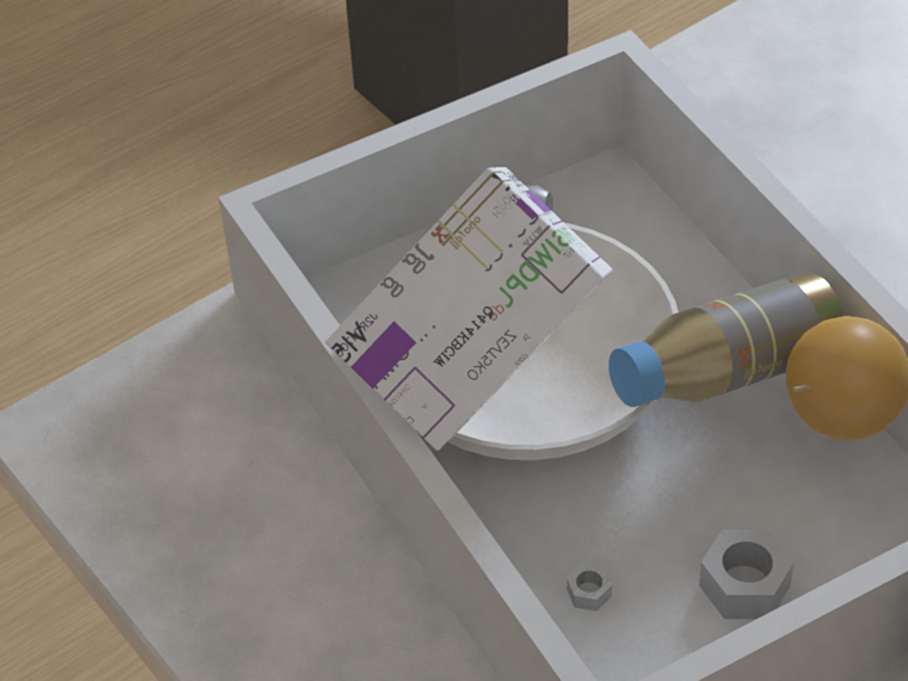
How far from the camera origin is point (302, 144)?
2.44m

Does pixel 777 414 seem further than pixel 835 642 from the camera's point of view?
Yes

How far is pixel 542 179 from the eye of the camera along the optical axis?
1209mm

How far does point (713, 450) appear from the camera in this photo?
107.0 cm

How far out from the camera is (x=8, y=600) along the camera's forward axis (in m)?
2.02

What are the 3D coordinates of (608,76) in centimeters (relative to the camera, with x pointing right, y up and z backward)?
(8.8, 15.0, -118.0)

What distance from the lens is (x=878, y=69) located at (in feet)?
4.16

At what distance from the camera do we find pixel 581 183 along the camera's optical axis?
120.5 centimetres

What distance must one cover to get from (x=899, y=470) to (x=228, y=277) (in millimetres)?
1334

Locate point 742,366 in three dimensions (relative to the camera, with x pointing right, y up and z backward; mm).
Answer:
(141, -13, -1019)

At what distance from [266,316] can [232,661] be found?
0.670 ft

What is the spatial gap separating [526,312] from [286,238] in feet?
0.69

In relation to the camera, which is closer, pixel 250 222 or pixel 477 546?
pixel 477 546

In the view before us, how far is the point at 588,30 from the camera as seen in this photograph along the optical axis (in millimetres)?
2554

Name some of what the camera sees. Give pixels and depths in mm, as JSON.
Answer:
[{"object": "nut", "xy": [592, 577], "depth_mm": 1014}, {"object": "box", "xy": [468, 305], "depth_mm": 974}]

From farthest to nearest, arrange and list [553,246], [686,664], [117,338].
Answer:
[117,338] → [553,246] → [686,664]

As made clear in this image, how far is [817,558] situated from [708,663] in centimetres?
14.4

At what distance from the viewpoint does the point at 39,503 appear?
1.07 m
